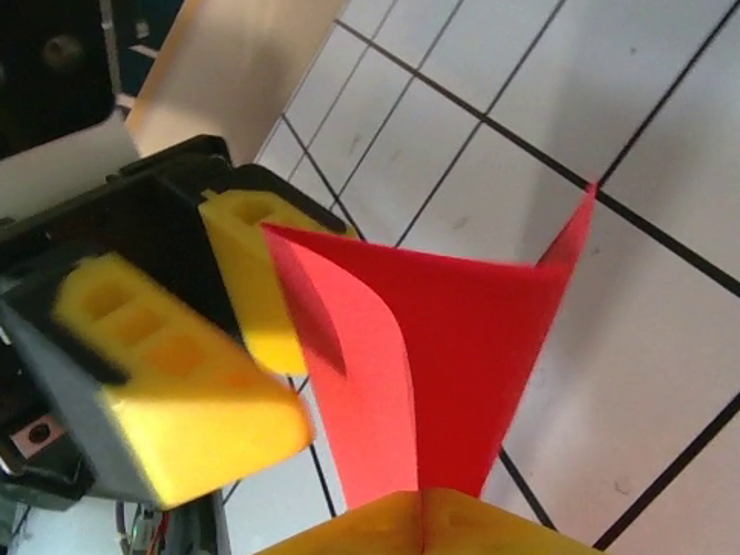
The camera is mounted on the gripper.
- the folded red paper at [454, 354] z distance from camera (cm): 11.0
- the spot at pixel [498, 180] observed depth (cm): 29.3
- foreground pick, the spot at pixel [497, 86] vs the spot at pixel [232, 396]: spot at pixel [232, 396]
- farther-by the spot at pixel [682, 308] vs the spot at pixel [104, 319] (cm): 5.9
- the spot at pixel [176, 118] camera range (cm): 65.2
